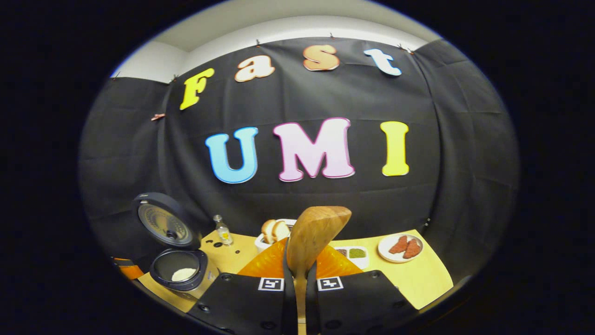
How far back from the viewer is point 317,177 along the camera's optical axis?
694mm

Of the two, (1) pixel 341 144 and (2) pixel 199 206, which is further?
(2) pixel 199 206

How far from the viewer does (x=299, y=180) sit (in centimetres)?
70.3

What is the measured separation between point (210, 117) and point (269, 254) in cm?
86.9

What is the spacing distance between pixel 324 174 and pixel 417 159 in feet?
1.83

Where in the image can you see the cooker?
(178, 274)

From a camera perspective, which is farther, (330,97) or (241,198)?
(241,198)

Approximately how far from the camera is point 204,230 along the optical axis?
31.00 inches

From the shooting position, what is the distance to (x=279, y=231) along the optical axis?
0.47m

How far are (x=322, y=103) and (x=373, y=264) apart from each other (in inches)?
32.14

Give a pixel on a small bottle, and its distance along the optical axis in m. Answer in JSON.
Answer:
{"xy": [223, 231], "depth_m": 0.589}

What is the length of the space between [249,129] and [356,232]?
832mm

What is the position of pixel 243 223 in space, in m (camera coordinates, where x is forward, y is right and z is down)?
(0.766, -0.310, 0.333)

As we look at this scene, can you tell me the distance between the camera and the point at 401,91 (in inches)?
23.57

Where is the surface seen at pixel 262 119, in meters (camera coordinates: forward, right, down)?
(0.673, -0.172, -0.288)

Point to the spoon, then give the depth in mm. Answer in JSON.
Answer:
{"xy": [315, 232], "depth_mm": 79}

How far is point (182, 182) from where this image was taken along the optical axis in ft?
2.45

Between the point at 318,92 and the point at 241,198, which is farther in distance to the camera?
the point at 241,198

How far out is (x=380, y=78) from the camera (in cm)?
59.9

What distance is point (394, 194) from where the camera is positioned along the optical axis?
672 mm
